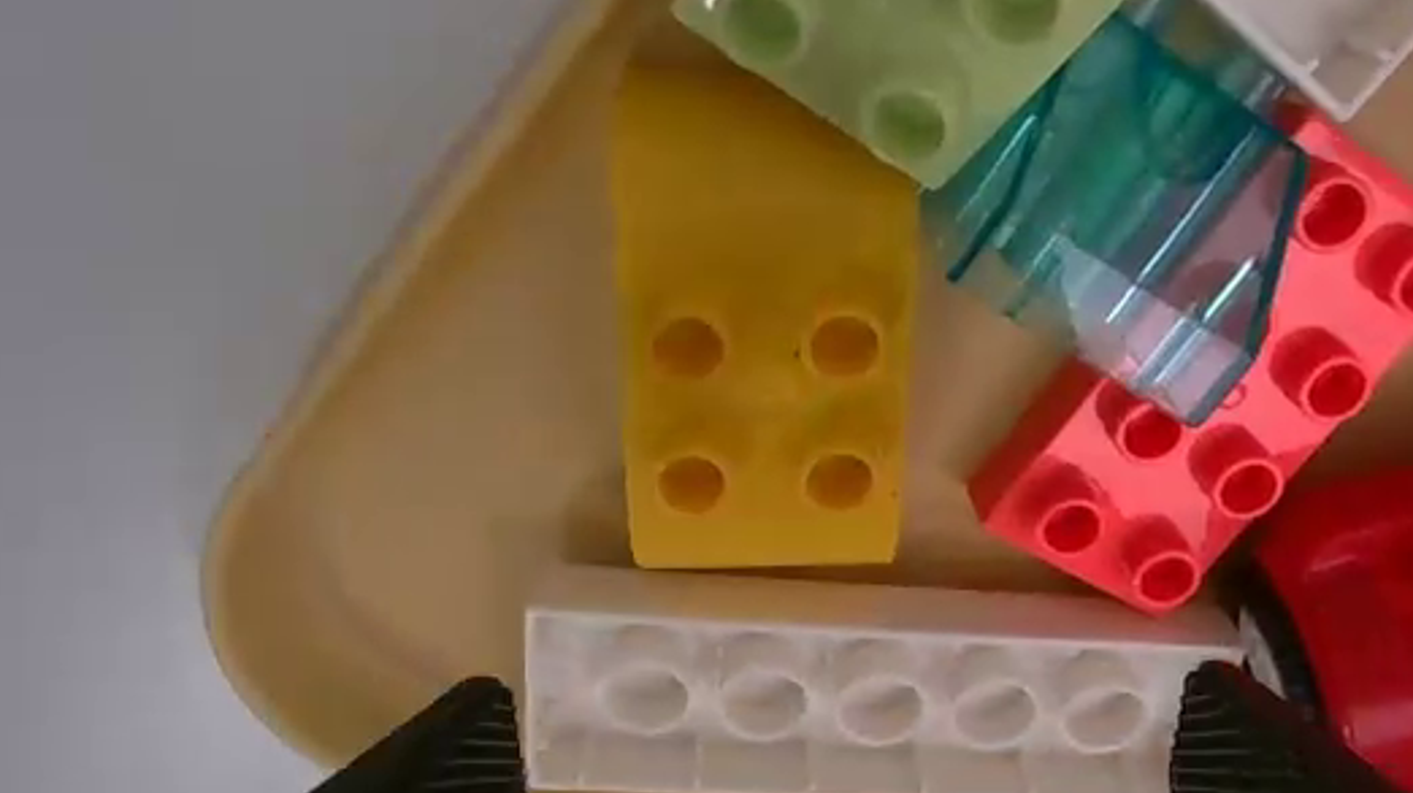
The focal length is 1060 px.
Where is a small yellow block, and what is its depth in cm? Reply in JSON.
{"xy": [764, 234], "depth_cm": 11.5}
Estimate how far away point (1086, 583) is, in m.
0.157
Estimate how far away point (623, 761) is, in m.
0.154
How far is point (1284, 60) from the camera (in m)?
0.114
